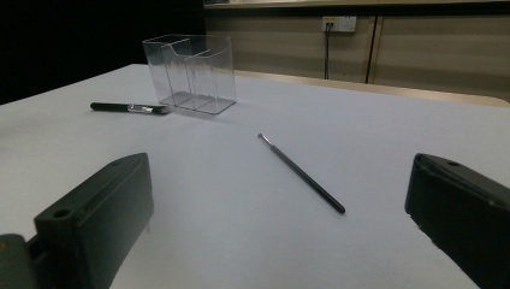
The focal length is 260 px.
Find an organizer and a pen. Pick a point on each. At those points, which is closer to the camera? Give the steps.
Organizer: at (188, 58), depth ≈ 35.3 cm
Pen: at (337, 206), depth ≈ 21.1 cm
Comparison: 21.1 < 35.3
Answer: pen
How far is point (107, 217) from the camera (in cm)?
6.4
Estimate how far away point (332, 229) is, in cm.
19.8
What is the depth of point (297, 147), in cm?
29.8
